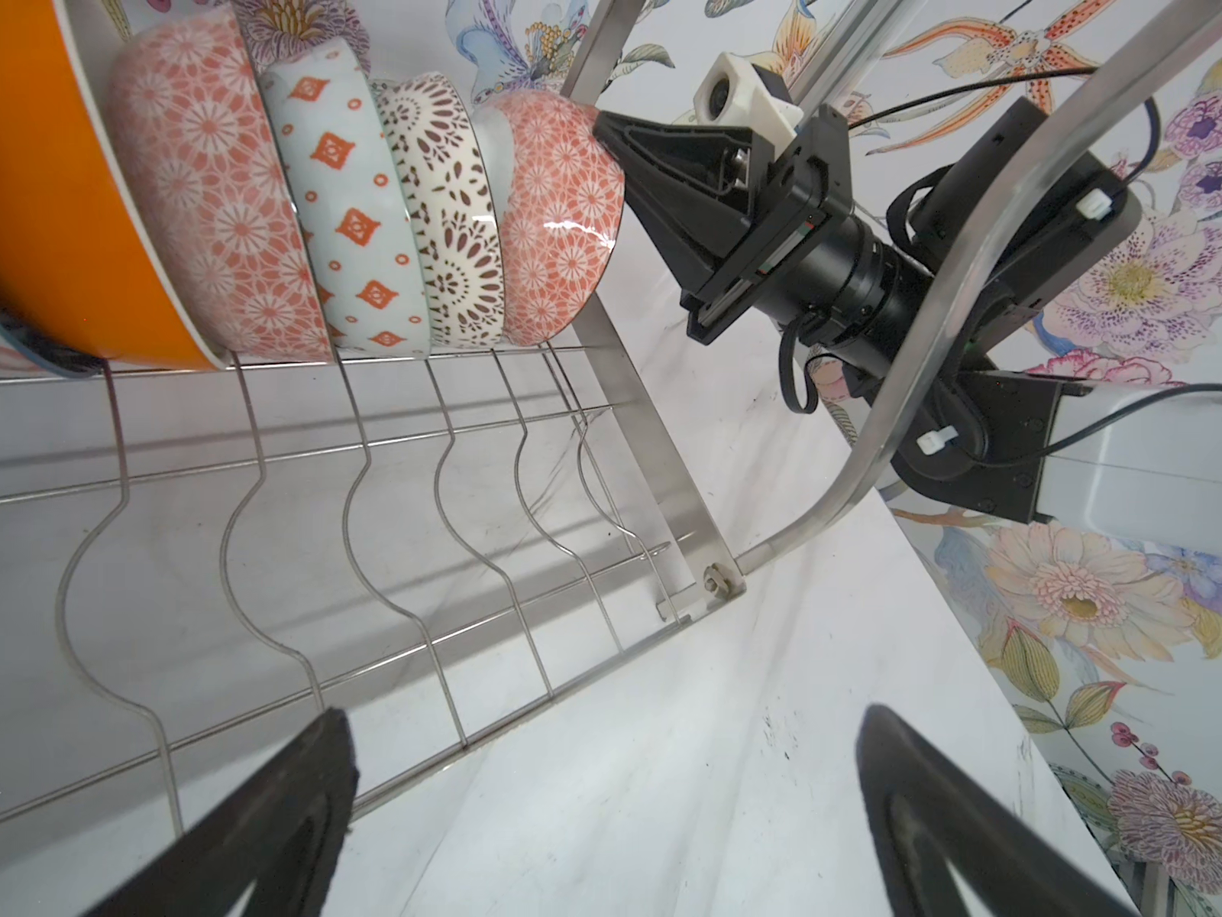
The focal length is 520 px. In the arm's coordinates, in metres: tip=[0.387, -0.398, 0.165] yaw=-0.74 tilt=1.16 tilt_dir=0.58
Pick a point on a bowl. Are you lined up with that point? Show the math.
Bowl: at (318, 93)
Going straight down, the gripper lands at: (407, 801)
Offset right in the image ≈ -0.098 m
Offset up in the image ≈ 0.174 m
Image right, in the arm's axes = (cos(yaw), sin(yaw)) = (cos(-0.74), sin(-0.74)) = (0.738, -0.674)
Image up, in the arm's axes = (-sin(yaw), cos(yaw)) = (0.674, 0.738)
Move = offset right × image right + offset up × image up = -0.098 × (0.738, -0.674) + 0.174 × (0.674, 0.738) = (0.045, 0.194) m
Goal = tip + move = (0.387, -0.398) + (0.045, 0.194) = (0.432, -0.204) m
Length of the move = √(0.045² + 0.194²) = 0.199 m
Lined up (within 0.02 m)? 0.199 ≥ 0.02, so no
